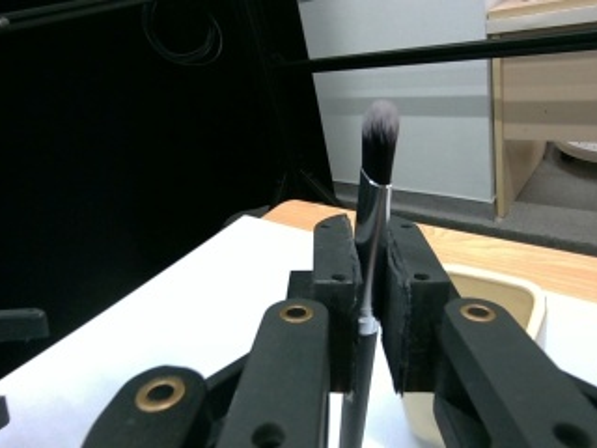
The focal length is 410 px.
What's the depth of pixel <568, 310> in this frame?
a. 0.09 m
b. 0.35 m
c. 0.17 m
b. 0.35 m
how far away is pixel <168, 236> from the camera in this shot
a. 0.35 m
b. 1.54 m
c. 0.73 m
b. 1.54 m
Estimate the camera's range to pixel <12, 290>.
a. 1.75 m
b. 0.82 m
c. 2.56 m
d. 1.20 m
d. 1.20 m
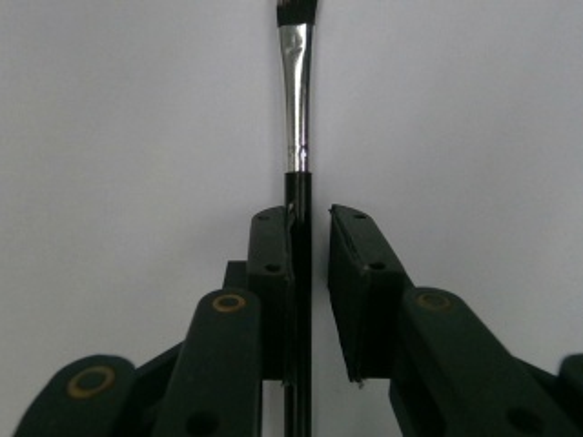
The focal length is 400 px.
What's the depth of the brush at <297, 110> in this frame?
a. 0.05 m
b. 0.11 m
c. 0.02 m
b. 0.11 m
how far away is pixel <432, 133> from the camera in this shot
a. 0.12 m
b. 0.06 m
a. 0.12 m
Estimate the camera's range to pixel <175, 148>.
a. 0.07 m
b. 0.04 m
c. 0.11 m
c. 0.11 m
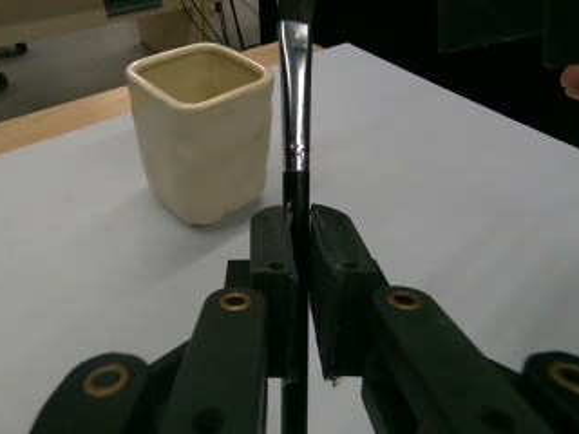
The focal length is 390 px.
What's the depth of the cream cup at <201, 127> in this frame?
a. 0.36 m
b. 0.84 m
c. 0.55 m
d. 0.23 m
d. 0.23 m
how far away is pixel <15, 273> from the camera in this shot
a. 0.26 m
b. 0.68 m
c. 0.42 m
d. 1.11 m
a. 0.26 m
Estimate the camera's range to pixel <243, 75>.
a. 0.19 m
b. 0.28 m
b. 0.28 m
